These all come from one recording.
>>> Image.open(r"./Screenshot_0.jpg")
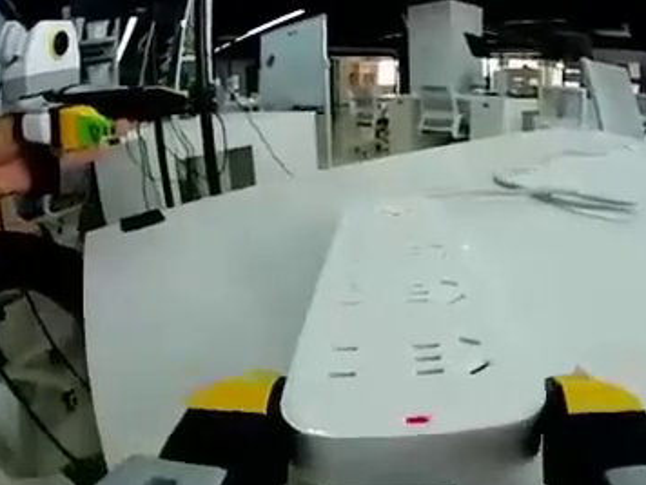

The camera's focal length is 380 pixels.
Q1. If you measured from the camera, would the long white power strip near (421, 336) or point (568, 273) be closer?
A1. long white power strip near (421, 336)

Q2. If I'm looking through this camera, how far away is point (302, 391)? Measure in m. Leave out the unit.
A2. 0.098

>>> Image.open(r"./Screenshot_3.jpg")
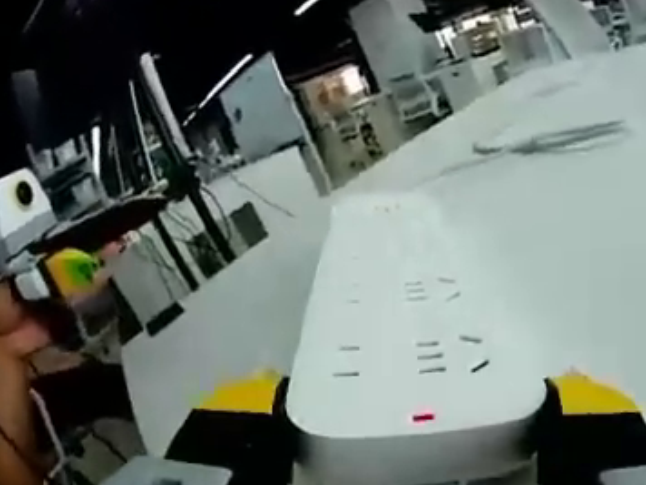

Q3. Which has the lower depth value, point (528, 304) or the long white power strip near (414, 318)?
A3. long white power strip near (414, 318)

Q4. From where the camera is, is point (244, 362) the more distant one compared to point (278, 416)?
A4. yes

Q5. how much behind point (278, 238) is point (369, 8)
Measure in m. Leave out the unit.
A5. 4.982

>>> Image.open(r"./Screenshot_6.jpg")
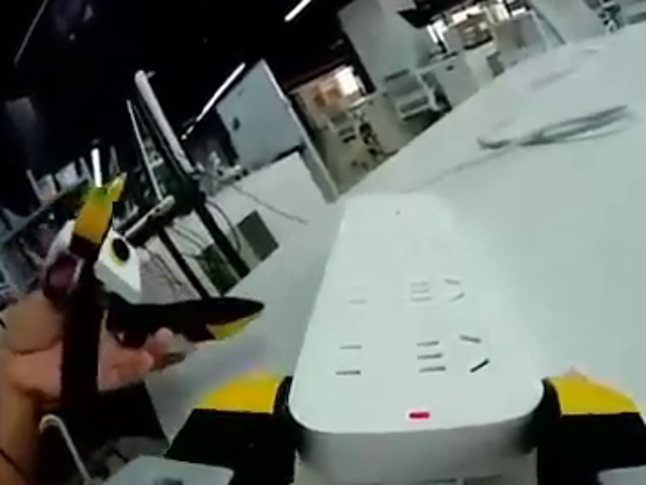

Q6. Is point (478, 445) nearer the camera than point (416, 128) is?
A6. yes

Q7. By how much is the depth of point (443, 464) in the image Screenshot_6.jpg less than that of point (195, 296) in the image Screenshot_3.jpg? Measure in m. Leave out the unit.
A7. 0.347

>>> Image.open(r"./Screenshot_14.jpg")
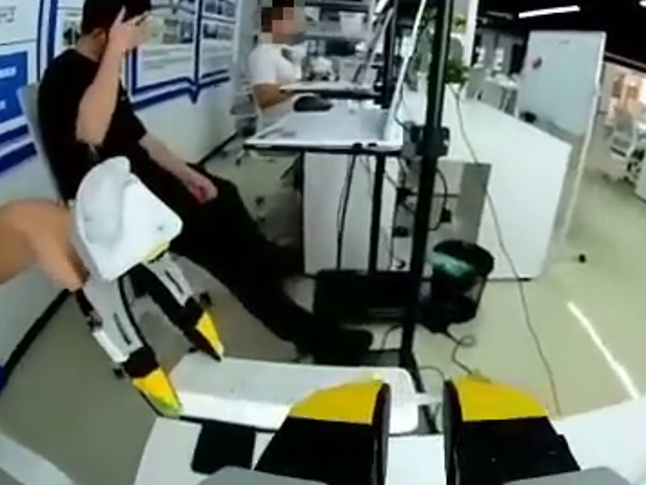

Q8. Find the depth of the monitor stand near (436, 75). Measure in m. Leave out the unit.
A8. 0.672

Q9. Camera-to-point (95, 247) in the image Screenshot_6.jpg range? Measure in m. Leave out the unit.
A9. 0.201

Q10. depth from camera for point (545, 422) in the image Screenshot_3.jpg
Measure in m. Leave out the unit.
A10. 0.073

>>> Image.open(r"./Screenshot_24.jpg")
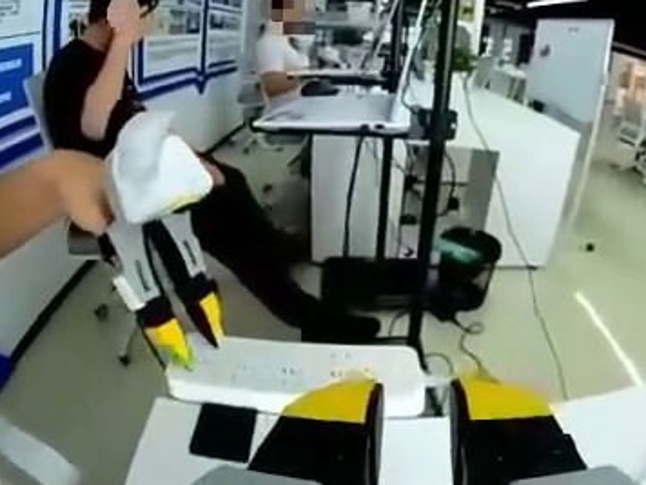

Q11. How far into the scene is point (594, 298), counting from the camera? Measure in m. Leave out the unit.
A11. 1.508

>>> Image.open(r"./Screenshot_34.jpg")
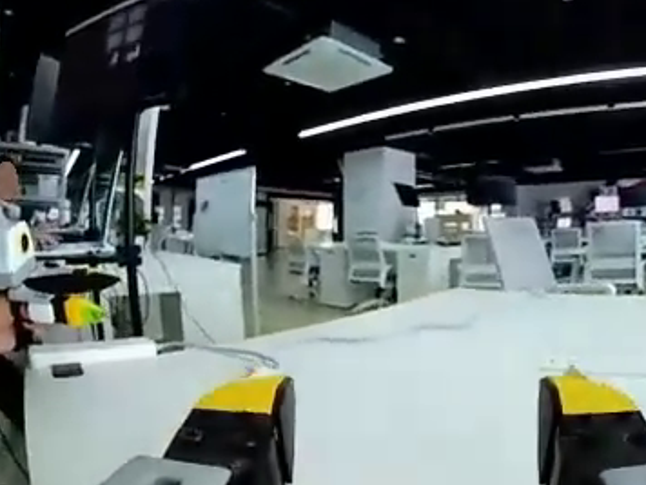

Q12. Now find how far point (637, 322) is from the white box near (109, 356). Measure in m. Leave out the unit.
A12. 0.944

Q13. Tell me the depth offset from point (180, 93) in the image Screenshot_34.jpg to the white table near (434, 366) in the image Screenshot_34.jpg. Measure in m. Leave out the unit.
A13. -0.366

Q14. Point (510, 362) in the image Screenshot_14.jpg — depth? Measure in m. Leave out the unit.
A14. 1.303

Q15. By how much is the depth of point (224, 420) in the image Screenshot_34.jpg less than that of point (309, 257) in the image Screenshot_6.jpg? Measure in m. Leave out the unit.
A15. 0.326

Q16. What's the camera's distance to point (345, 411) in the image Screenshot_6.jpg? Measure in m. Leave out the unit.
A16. 0.090

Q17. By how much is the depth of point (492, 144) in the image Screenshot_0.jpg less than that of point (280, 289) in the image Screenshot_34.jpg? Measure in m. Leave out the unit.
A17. 4.587

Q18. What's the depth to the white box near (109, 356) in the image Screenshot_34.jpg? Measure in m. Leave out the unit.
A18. 0.512

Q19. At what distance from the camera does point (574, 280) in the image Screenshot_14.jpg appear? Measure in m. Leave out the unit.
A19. 1.772

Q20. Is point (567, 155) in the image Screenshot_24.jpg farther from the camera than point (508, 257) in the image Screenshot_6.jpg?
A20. yes

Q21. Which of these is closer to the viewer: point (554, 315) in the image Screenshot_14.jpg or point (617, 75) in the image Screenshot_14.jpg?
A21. point (554, 315) in the image Screenshot_14.jpg

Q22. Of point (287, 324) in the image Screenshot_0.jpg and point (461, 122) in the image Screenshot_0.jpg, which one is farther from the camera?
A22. point (461, 122) in the image Screenshot_0.jpg

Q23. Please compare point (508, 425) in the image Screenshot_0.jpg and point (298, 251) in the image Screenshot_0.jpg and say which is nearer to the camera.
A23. point (508, 425) in the image Screenshot_0.jpg

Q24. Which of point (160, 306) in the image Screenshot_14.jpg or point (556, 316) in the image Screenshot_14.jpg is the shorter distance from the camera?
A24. point (160, 306) in the image Screenshot_14.jpg

